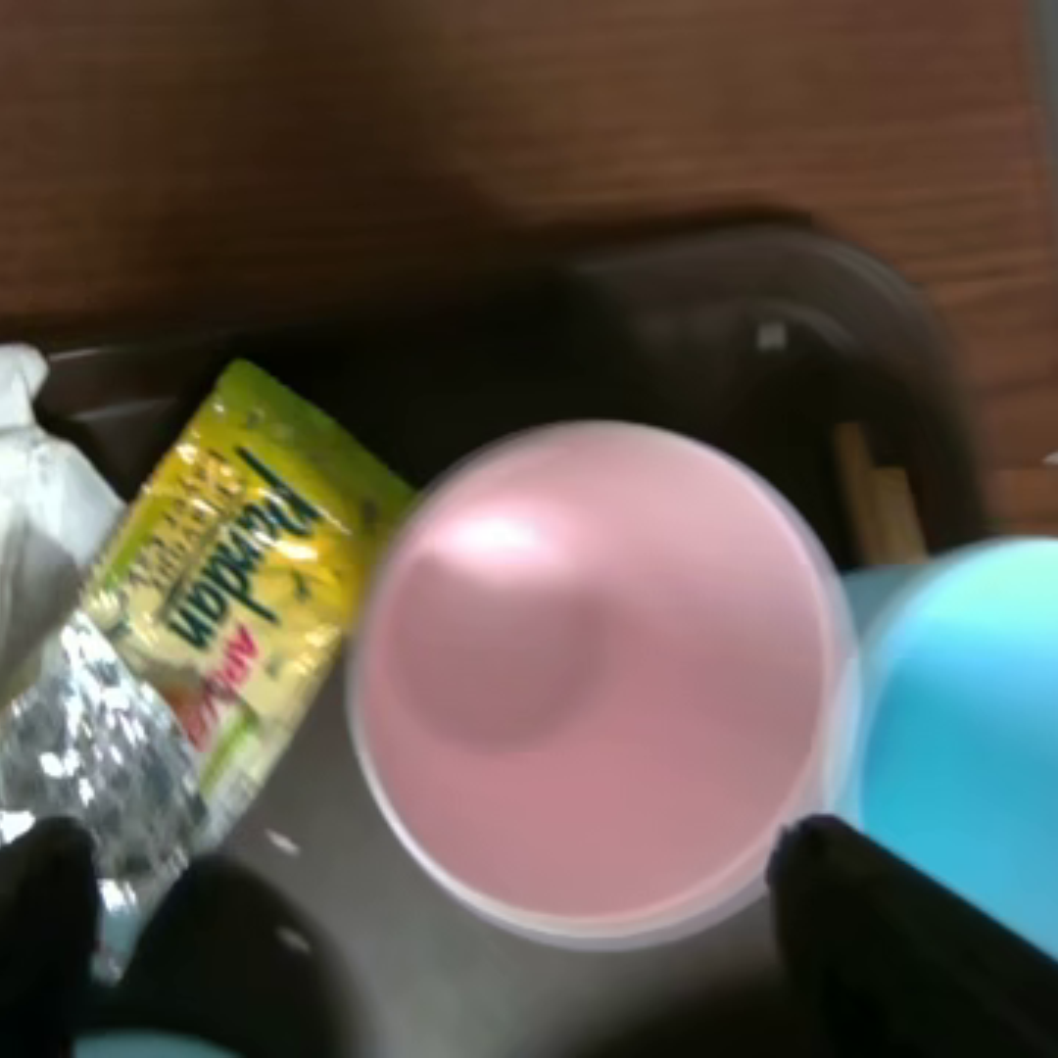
The black tray located at (739,336) is how far from the pink cup located at (601,659)? Give it in metres. -> ~0.11 meters
Which of the black tray and the pink cup is at the greater distance from the camera? -> the black tray
Hey, how wide's the pink cup? Give it in metres. -> ~0.07 meters
